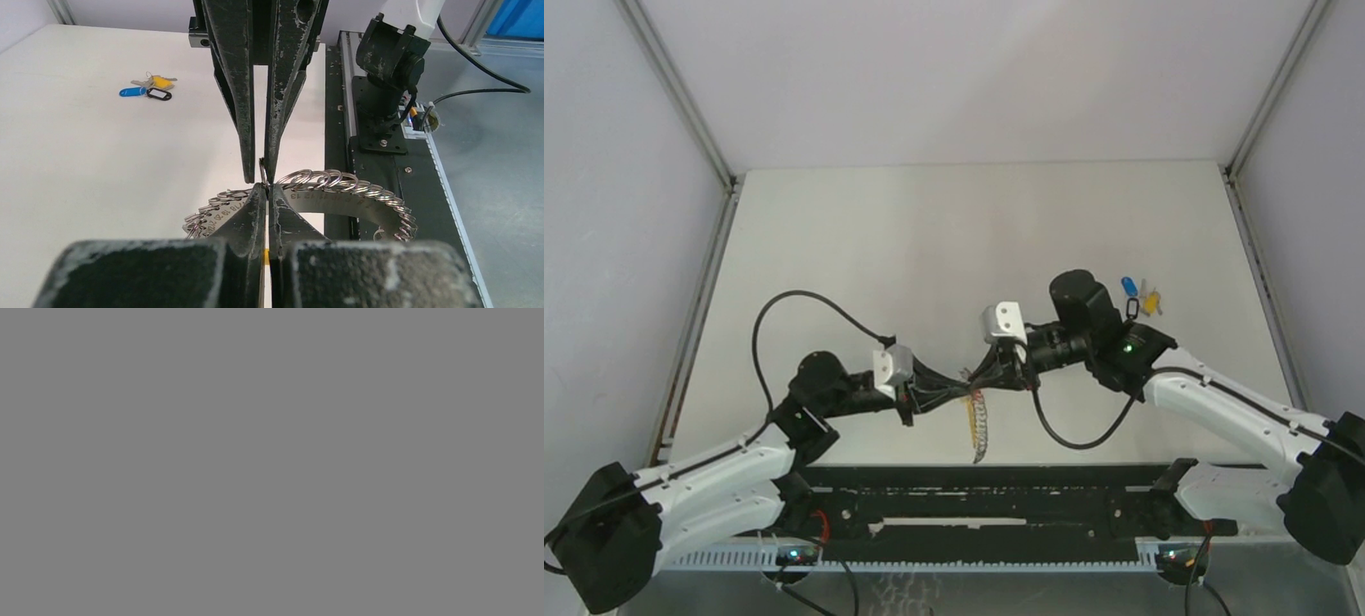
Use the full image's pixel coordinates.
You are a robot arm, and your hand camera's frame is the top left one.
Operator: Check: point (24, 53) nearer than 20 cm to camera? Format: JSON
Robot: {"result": false}
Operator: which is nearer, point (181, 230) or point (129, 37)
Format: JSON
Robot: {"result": "point (181, 230)"}
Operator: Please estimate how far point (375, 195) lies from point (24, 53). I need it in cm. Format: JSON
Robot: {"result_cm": 78.8}
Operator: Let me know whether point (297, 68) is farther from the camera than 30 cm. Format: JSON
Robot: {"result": false}
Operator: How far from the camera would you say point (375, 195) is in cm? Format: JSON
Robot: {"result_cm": 16.0}
